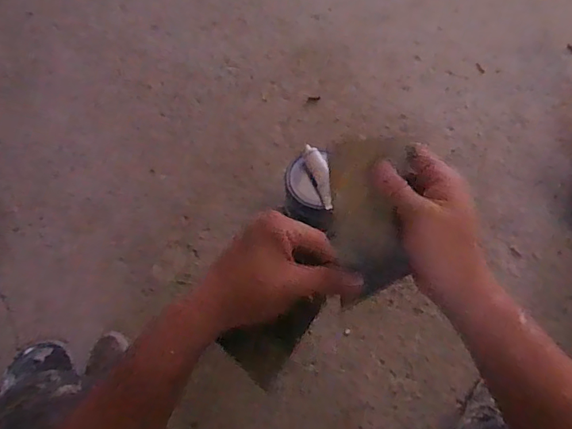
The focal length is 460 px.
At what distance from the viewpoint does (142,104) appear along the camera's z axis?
1286 millimetres

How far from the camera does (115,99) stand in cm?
129.9

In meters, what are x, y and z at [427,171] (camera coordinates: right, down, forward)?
(0.118, -0.037, 0.379)

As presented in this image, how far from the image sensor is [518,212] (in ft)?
3.662

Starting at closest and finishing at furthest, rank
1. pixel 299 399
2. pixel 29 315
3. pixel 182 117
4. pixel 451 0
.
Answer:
pixel 299 399
pixel 29 315
pixel 182 117
pixel 451 0

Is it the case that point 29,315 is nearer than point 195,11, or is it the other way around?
point 29,315

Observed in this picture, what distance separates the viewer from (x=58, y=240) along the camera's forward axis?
1.124 m

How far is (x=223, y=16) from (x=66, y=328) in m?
1.016

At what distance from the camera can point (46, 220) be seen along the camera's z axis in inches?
45.53

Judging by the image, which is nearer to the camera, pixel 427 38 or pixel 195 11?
pixel 427 38

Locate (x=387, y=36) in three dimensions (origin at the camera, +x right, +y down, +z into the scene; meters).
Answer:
(0.308, -0.545, 1.340)

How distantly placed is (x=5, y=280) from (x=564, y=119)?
4.764 feet

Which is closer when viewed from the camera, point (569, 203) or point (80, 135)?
point (569, 203)

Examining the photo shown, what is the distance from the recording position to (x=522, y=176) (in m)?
1.151

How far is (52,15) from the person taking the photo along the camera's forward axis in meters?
1.481

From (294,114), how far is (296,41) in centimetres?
29.6

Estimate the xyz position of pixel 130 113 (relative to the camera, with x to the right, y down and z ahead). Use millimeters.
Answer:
(-440, -290, 1279)

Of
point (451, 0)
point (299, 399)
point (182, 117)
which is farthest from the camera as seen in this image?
point (451, 0)

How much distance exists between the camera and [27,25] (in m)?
1.449

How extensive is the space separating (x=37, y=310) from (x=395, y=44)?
1167 millimetres

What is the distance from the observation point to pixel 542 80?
4.265 feet

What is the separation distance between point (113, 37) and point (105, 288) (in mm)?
817

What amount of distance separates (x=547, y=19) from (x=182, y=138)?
120.2 centimetres
